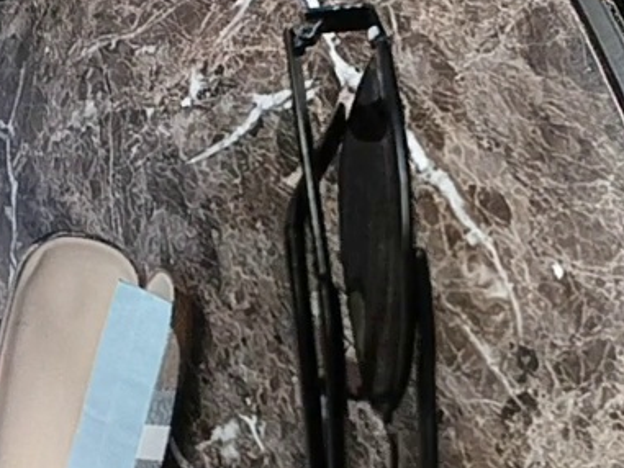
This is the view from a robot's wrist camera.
Depth to pixel 526,388, please. Report lengths in inches. Answer: 7.1 inches, roughly.
i need the depth for pixel 217,254
Report lengths in inches. Answer: It's roughly 9.7 inches from the lens.
Depth estimate for pixel 251,102, please. Report lengths in inches. Answer: 9.7 inches, roughly.
depth of pixel 606,113
Report lengths in inches. Answer: That's 6.9 inches.
